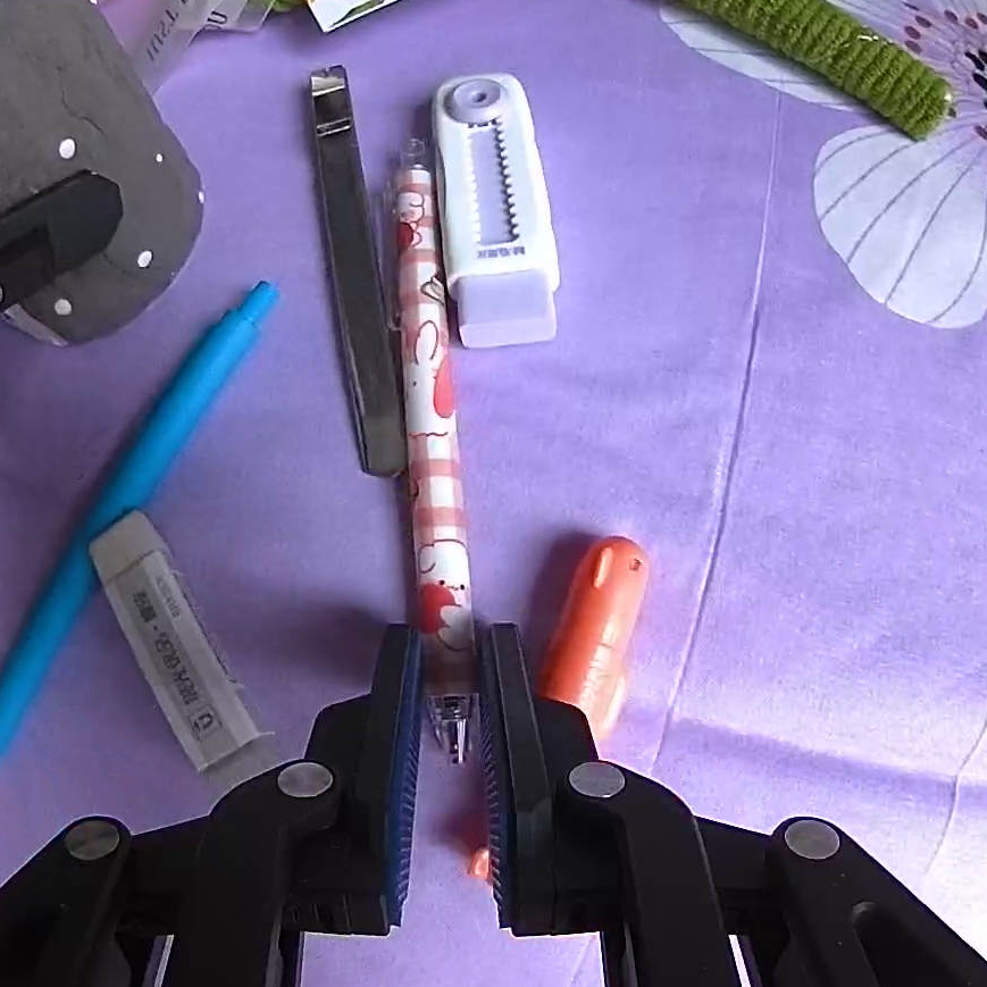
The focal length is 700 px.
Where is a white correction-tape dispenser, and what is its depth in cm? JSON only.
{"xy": [491, 176], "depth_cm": 15.3}
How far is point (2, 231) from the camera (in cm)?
11.1
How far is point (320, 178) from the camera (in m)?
0.172
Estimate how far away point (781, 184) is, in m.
0.159
